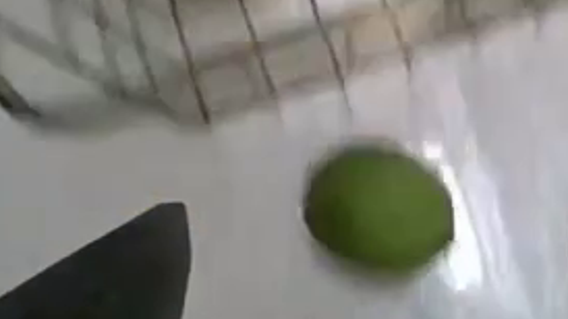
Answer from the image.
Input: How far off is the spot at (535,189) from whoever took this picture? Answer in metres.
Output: approximately 0.257m
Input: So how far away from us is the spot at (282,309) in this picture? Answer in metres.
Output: approximately 0.259m
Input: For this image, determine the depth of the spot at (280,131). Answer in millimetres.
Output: approximately 276mm
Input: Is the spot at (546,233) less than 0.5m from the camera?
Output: yes
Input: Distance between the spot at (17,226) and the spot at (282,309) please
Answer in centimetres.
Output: approximately 11.4cm
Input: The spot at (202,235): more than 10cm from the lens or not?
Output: yes
